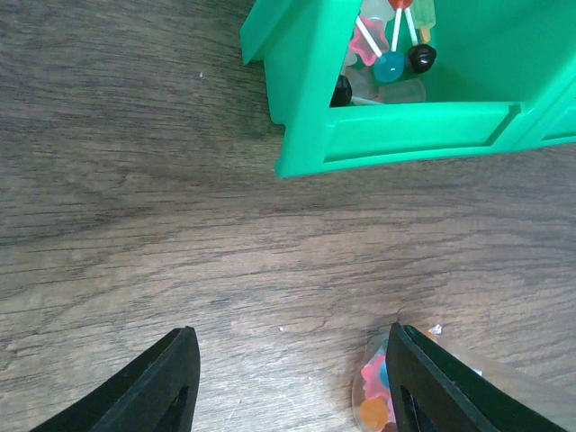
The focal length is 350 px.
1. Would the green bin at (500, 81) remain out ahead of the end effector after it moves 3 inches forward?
yes
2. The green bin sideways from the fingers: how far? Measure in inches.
3.8 right
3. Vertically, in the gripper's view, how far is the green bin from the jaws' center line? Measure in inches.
2.4 up
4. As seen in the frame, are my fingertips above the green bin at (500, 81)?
no
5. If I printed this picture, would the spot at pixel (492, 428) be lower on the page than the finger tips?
yes
